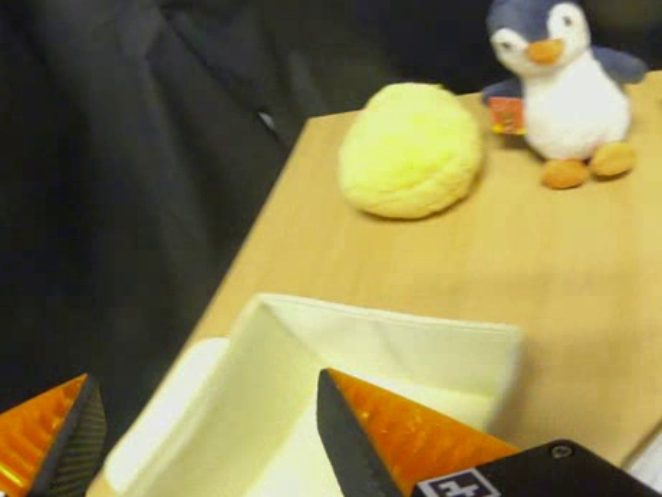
Operator: Which would the camera see as farther away: the spot at pixel (6,342) or the spot at pixel (375,487)?
Robot: The spot at pixel (6,342).
Operator: Which of the two, the spot at pixel (283,395) or the spot at pixel (184,204), is further from the camera?
Robot: The spot at pixel (184,204).
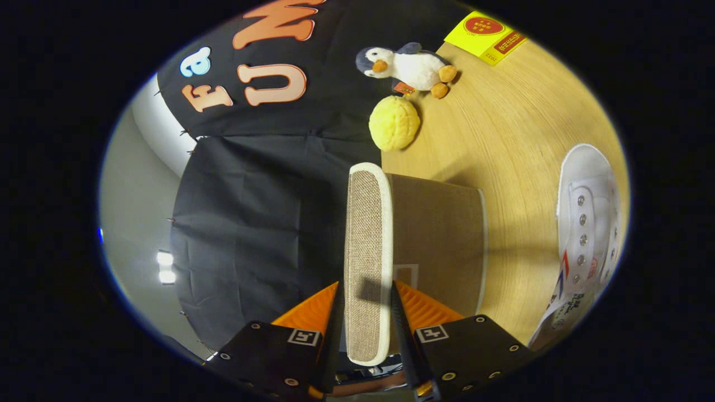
Operator: Which would the camera see as farther away: the round yellow plush ball near (394,123) or the wooden counter near (503,128)?
Robot: The round yellow plush ball.
Operator: Which of the two, the spot at pixel (453,231) or the spot at pixel (446,122), is further from the camera?
Robot: The spot at pixel (446,122).
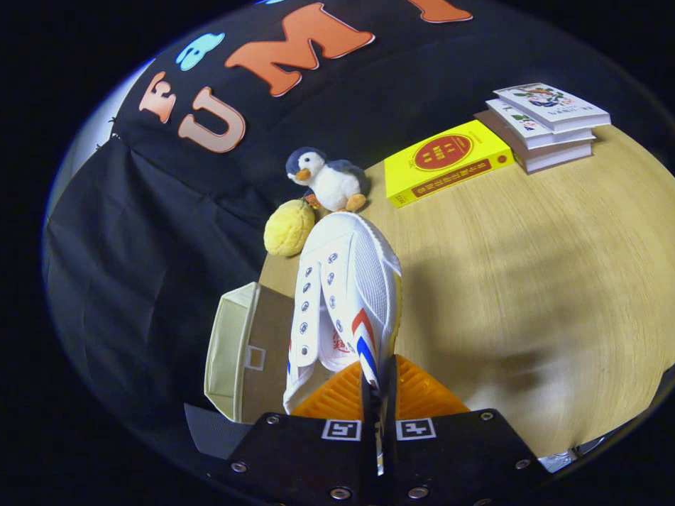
Operator: Which would the camera see as farther away: the penguin toy near (331,182) or the storage box near (231,353)?
Robot: The penguin toy.
Operator: Which of the two, the white shoe near (346,297) or the wooden table near (556,282), is further from the camera?
Robot: The wooden table.
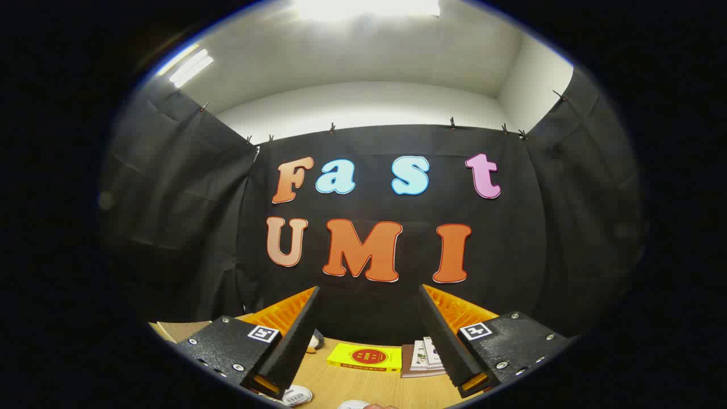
Operator: Which would the camera see as farther away: the spot at pixel (234,190) or the spot at pixel (229,112)?
Robot: The spot at pixel (229,112).
Operator: Which of the two, the spot at pixel (302,215) or the spot at pixel (483,234), is further from the camera?
Robot: The spot at pixel (302,215).
